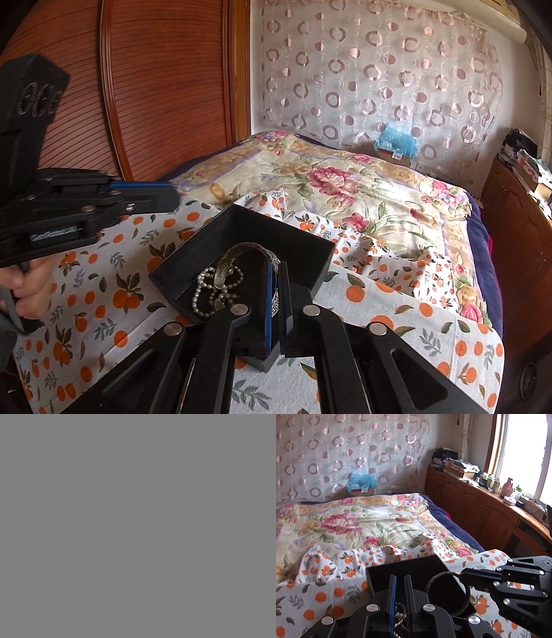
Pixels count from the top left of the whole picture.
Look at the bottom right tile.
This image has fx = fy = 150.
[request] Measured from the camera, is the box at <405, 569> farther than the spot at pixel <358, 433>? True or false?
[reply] False.
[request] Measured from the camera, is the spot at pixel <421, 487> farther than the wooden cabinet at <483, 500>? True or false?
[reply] True.
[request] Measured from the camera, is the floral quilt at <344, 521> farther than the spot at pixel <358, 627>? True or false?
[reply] True.
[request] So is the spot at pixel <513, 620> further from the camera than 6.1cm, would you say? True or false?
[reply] True.
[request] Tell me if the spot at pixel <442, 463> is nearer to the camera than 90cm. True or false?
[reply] False.
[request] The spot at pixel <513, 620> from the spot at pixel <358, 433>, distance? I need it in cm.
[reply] 199.3
